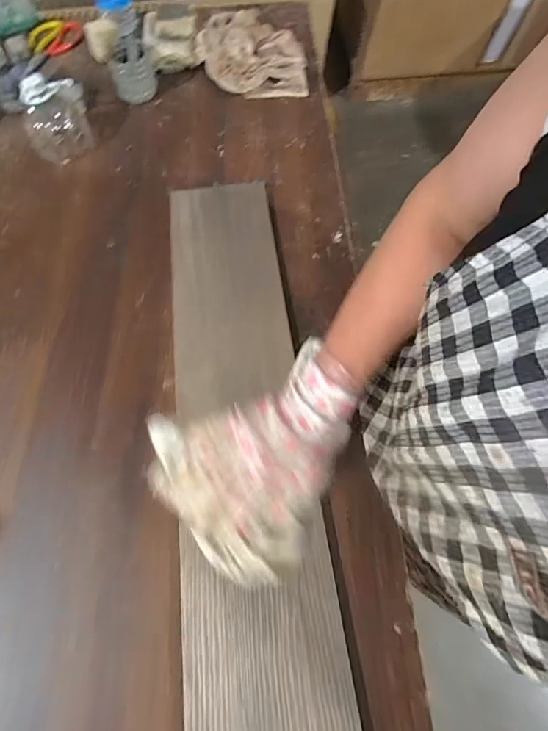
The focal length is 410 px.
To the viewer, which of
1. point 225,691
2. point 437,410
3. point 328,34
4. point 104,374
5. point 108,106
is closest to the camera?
point 437,410

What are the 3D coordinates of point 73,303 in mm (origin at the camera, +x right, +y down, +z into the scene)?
(-259, -82, 485)

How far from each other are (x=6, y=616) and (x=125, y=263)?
0.38 m

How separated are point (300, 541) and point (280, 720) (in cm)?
12.3

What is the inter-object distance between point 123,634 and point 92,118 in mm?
693

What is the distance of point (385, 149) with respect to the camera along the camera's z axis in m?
1.55

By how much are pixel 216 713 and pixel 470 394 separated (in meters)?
0.33

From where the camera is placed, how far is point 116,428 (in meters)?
0.47

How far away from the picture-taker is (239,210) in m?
0.55

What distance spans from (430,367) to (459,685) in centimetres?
119.9

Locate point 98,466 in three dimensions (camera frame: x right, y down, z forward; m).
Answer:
(-0.196, 0.102, 0.455)

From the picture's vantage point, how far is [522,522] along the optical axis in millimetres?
256

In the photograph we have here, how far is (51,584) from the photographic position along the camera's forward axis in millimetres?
417

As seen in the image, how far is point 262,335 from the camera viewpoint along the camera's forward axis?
49.6 cm

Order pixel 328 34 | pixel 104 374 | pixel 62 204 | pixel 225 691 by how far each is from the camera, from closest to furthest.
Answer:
pixel 225 691, pixel 104 374, pixel 62 204, pixel 328 34

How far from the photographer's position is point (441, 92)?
1.57 metres

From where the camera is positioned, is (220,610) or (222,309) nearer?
(220,610)

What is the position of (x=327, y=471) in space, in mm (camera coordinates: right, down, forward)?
(42, 86, 412)

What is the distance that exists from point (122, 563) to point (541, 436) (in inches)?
14.91

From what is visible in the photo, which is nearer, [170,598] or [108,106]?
[170,598]

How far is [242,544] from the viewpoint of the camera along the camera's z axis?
40.6 cm

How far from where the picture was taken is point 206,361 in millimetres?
477
